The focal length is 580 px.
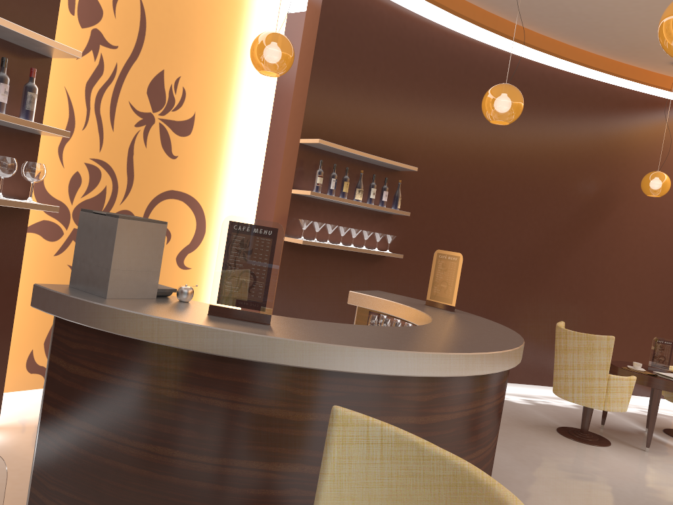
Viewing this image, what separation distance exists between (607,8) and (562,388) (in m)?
3.57

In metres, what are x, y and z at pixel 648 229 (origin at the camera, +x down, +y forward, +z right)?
(-0.29, 7.23, 3.87)

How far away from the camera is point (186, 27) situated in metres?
4.92

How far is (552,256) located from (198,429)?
5.68 metres

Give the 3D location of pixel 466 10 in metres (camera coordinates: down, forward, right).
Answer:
(-2.41, 5.81, 1.29)

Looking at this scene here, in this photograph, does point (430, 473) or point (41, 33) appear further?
point (41, 33)

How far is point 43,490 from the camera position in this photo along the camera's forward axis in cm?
239

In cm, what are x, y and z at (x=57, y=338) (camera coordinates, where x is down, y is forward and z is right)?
(36, 241, -115)

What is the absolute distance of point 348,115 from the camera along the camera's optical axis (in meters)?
5.44

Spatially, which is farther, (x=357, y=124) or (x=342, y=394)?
(x=357, y=124)

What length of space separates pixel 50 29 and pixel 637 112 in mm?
6511

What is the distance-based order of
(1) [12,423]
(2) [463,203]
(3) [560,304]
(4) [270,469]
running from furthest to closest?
(3) [560,304]
(2) [463,203]
(1) [12,423]
(4) [270,469]

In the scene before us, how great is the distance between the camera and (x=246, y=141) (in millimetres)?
5619

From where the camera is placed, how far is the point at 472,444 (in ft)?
8.81

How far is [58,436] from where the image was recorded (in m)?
2.36

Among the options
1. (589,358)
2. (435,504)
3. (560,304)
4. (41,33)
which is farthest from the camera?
(560,304)

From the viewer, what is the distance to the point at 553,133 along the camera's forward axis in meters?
6.78

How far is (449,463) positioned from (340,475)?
12.6 inches

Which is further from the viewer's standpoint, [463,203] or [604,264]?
[604,264]

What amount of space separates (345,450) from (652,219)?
688 cm

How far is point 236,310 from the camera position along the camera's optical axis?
237 centimetres

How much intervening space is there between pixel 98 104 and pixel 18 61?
124 cm

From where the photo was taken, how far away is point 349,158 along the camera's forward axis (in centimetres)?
551
